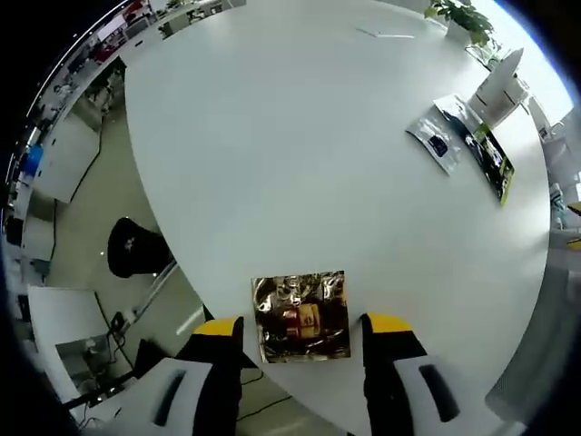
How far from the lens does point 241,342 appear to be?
93 mm

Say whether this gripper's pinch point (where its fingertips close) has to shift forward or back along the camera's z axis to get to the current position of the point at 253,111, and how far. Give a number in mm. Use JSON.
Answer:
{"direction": "forward", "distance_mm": 22}

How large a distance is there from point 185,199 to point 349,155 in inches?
5.19

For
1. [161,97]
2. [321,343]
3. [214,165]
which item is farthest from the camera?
[161,97]

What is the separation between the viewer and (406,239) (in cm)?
12.7

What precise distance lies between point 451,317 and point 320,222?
14.4cm

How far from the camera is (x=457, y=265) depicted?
12.3cm

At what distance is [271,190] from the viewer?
0.432 feet

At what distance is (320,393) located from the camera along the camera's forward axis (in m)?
0.104

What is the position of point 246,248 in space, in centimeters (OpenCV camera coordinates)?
(-3.5, 1.3, 12.4)

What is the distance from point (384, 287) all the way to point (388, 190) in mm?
72

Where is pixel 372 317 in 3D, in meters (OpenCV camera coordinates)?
(0.043, 0.051, 0.098)

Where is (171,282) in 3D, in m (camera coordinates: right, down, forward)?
(-0.682, 0.285, 0.825)

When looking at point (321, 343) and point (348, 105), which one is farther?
point (348, 105)

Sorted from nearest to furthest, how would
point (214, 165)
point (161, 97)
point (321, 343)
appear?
point (321, 343), point (214, 165), point (161, 97)

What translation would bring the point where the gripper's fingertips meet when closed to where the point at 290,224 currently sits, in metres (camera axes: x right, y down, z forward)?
(-0.003, -0.053, 0.003)

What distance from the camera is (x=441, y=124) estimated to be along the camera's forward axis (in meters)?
0.151

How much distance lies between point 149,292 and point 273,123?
3.797ft

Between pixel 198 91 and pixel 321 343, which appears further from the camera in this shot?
pixel 198 91

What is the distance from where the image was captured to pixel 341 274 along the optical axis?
0.122 m

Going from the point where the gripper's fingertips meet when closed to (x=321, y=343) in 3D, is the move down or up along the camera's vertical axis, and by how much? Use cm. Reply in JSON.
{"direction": "down", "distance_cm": 2.6}

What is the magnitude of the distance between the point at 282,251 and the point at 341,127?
112 millimetres

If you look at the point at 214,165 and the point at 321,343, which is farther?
the point at 214,165

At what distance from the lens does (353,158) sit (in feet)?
0.452

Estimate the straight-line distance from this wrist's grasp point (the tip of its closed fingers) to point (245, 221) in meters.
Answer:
0.066

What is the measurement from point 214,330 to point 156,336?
3.927 feet

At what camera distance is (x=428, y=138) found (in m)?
0.145
